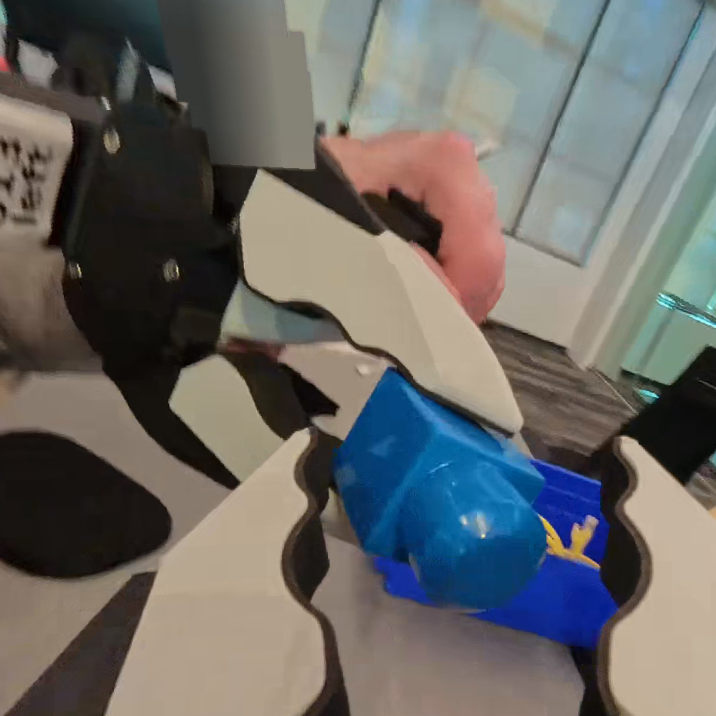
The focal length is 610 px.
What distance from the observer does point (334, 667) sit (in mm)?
72

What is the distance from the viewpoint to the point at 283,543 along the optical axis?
3.75 inches

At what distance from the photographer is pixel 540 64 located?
500.5 centimetres

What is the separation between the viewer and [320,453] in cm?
12.7

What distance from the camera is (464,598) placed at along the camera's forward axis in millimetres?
109

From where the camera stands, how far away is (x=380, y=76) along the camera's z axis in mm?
5015

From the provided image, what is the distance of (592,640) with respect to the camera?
1.729 ft

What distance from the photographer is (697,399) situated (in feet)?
3.85

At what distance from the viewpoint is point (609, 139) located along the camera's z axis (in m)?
5.13
